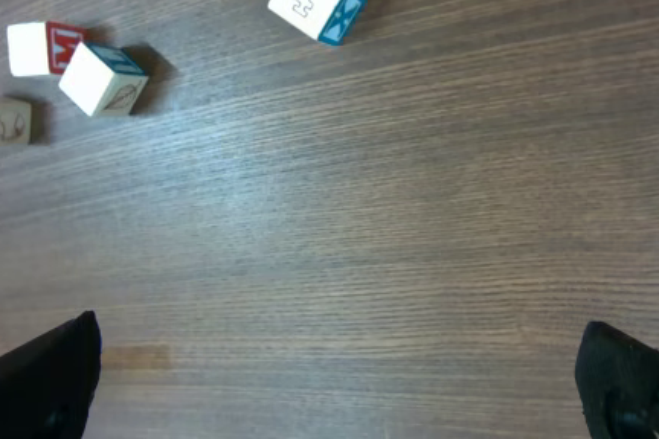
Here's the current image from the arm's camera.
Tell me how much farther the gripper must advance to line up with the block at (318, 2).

Measured along the approach axis, the fingertips are short of the block at (318, 2) by 6.5 in.

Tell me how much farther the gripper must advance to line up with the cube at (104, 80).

Measured along the approach axis, the fingertips are short of the cube at (104, 80) by 7.5 in.

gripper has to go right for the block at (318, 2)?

no

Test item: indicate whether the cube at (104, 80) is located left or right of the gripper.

The cube at (104, 80) is positioned to the gripper's left.

